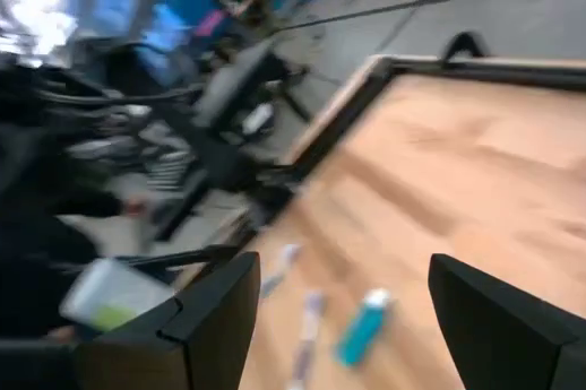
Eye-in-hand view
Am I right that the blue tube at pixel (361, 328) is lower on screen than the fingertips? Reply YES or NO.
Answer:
YES.
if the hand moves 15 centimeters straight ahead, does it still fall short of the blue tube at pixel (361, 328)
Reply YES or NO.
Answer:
YES.
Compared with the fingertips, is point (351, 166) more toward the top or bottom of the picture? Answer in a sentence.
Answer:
Point (351, 166) is closer to the top edge than the fingertips.
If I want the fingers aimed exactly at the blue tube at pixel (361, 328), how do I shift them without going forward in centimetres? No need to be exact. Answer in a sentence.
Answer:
Before approaching the blue tube at pixel (361, 328), the arm must first move 5 centimeters to the right and 22 centimeters down.
